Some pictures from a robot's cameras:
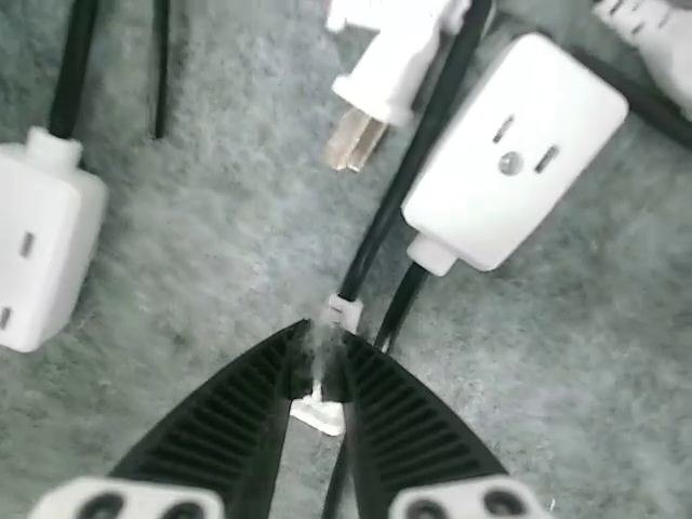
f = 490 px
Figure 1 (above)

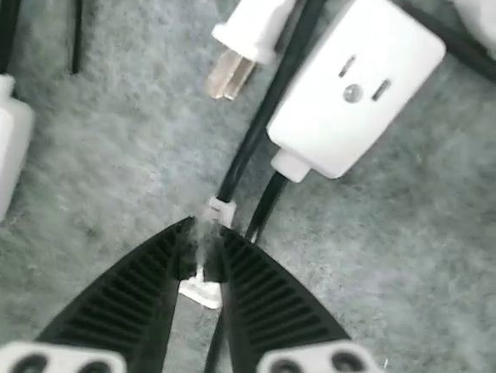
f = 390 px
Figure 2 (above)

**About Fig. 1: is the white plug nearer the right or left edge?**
right

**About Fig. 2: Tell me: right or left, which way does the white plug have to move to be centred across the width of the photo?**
left

